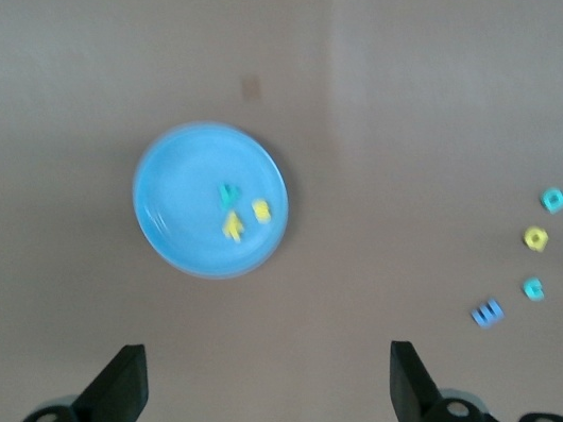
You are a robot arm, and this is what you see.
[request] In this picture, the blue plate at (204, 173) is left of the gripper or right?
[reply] Left, I think.
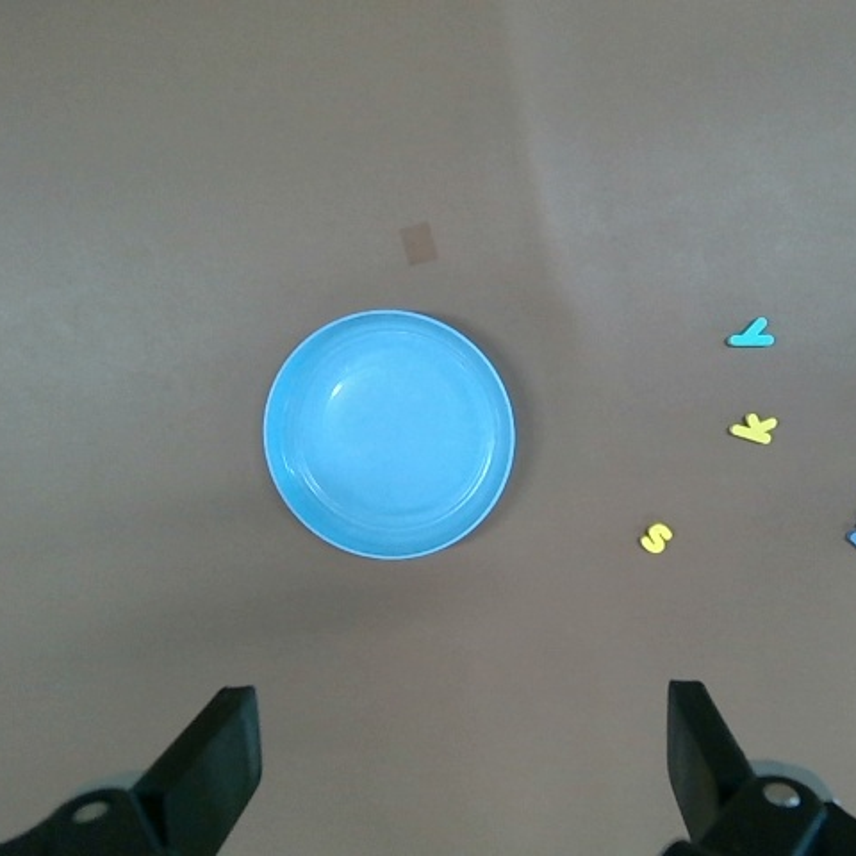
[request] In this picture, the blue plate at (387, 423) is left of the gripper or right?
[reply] Left, I think.
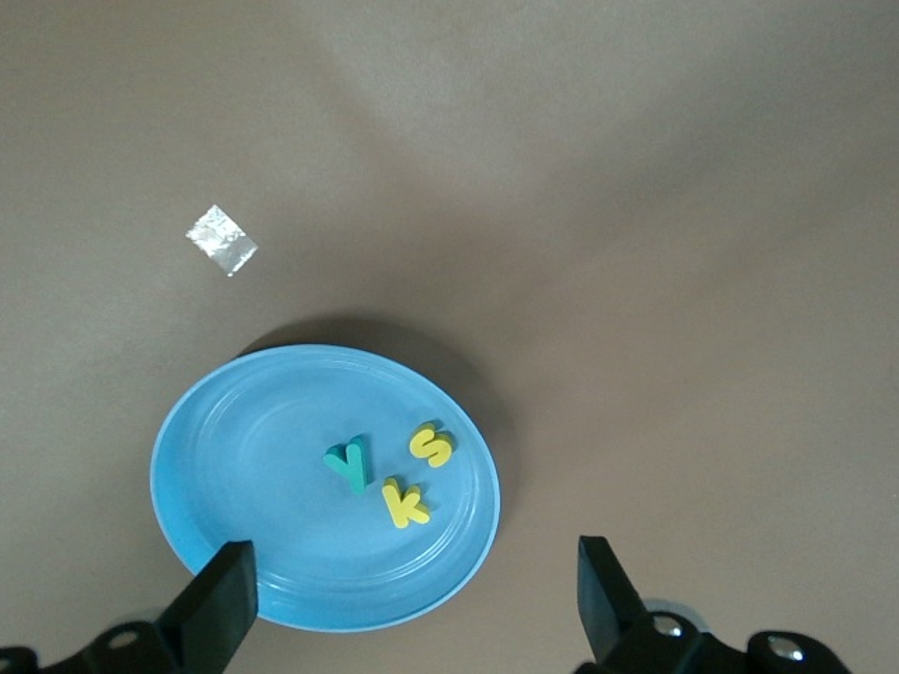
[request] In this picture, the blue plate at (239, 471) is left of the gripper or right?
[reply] Left, I think.
